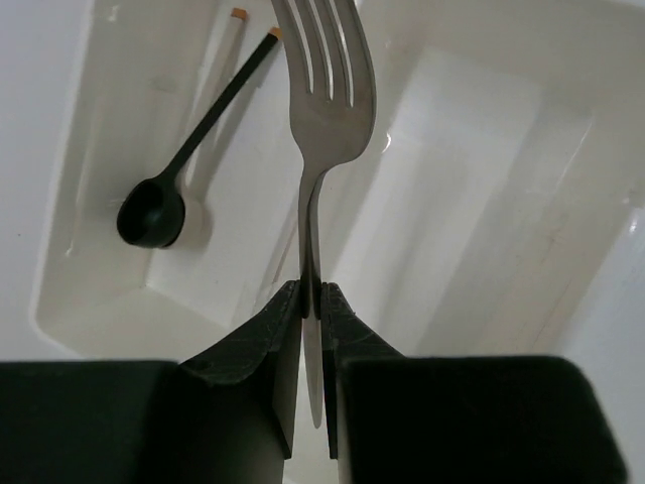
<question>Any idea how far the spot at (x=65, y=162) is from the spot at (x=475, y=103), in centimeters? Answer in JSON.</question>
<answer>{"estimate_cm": 24.7}</answer>
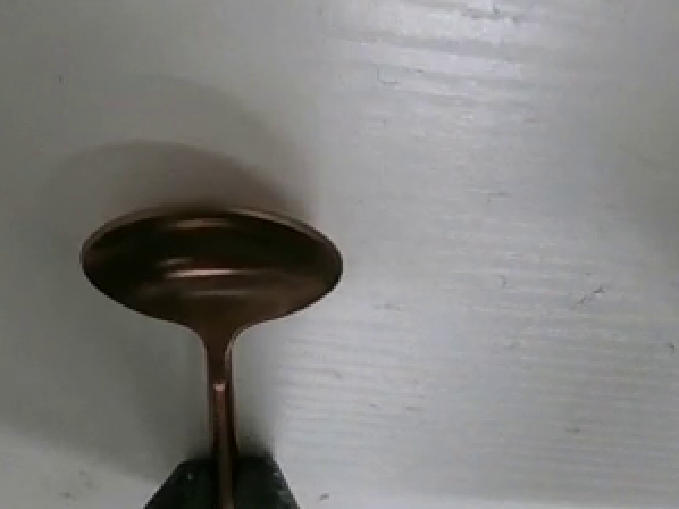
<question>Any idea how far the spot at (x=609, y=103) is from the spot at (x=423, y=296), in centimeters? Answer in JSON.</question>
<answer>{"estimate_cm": 3.3}</answer>
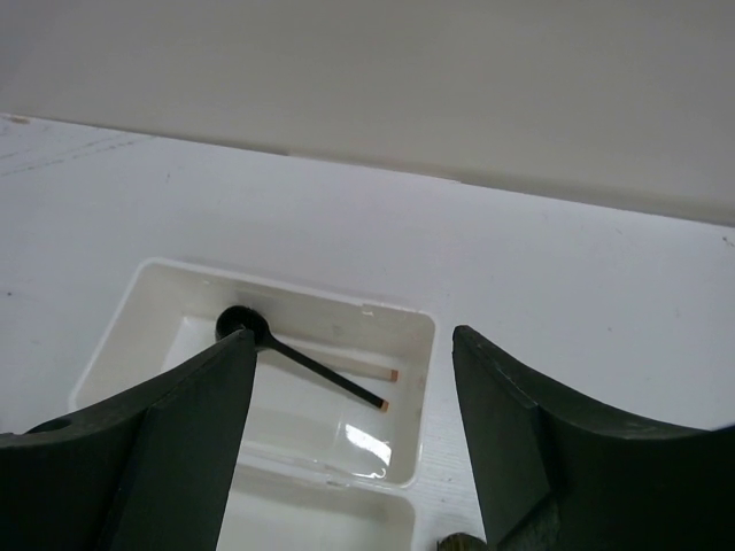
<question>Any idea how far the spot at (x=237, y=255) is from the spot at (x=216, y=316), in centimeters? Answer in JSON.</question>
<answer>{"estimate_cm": 8.3}</answer>
